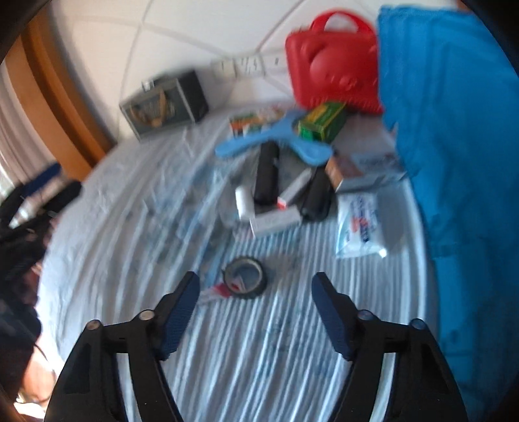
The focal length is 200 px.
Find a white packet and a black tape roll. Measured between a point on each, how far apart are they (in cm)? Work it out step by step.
White packet: at (359, 235), depth: about 24.1 cm
Black tape roll: at (231, 271), depth: about 26.4 cm
Gap across the image: about 17.8 cm
Depth gap = 26.4 - 24.1 = 2.3 cm
Straight-line distance = sqrt(gap across the image^2 + depth gap^2) = sqrt(17.8^2 + 2.3^2) = 17.9 cm
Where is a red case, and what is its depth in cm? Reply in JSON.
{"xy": [330, 65], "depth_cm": 33.1}
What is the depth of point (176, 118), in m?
0.557
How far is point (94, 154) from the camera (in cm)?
69.7
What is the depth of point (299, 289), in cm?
23.9
